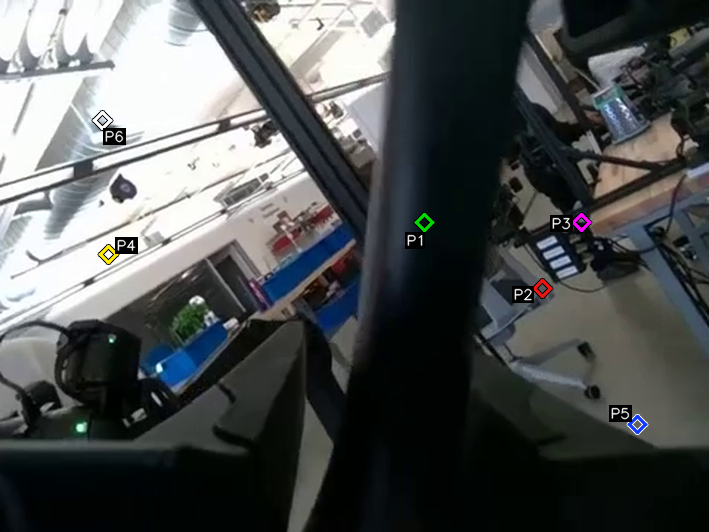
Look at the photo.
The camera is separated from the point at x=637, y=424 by 1.9 metres.
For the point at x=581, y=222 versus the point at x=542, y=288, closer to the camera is the point at x=581, y=222.
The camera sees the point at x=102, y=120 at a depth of 2.9 metres.
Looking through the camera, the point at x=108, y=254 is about 4.7 metres away.
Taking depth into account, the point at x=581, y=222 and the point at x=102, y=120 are 2.7 metres apart.
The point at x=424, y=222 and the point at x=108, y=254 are 5.3 metres apart.
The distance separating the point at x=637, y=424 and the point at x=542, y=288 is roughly 0.7 metres.
